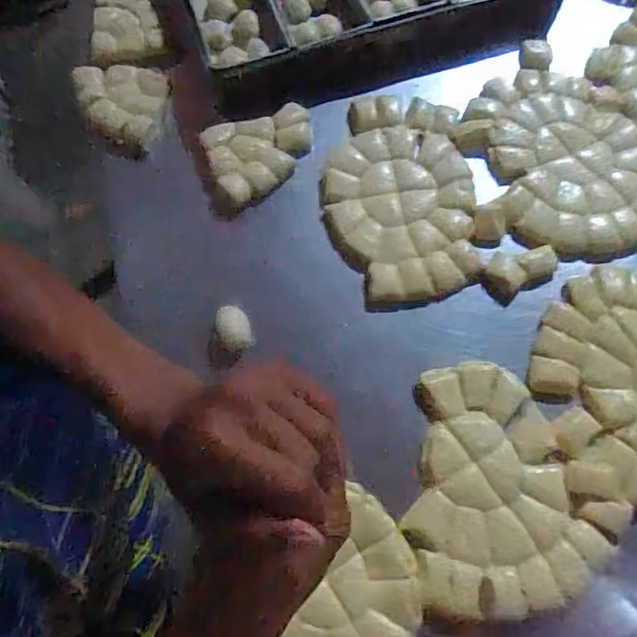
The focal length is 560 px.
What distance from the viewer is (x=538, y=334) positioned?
560 mm

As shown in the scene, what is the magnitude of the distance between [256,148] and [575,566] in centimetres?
50.8

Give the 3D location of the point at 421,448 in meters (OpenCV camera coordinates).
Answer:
(0.096, 0.120, 0.534)

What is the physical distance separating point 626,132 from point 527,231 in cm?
17.1

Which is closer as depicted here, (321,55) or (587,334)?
(587,334)

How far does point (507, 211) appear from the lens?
587mm

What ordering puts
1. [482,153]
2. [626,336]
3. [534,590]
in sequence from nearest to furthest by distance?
[534,590], [626,336], [482,153]

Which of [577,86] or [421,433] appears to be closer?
[421,433]

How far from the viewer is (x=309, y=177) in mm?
615

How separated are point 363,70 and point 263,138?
145 mm

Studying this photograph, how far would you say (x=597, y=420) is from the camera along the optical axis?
0.529 metres

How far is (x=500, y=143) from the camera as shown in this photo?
1.989 feet

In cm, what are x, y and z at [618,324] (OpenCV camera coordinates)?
(29.4, 0.5, 54.7)

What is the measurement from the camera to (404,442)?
1.764 feet

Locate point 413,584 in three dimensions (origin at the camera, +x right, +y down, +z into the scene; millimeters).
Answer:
(81, 223, 496)

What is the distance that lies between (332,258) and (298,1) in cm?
34.3

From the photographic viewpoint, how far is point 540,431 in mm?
529

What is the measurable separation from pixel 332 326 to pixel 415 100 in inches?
11.03

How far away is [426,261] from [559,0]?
363 millimetres

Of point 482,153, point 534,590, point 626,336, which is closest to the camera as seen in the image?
point 534,590

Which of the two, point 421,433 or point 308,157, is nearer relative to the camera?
point 421,433

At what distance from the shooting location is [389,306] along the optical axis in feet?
1.897

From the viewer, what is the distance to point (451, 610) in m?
0.490
